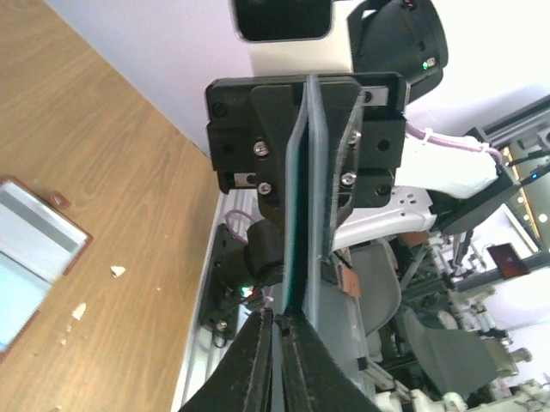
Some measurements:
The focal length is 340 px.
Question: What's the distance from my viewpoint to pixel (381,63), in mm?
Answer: Its depth is about 221 mm.

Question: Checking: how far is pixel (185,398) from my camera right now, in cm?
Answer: Depth: 39.5 cm.

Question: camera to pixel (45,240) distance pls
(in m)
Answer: The camera is 0.334 m from pixel (45,240).

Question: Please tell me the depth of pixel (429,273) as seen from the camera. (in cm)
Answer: About 360.6 cm from the camera.

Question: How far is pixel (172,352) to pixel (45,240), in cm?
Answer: Close to 19.3 cm.

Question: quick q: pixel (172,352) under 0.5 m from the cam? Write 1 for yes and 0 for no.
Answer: 1

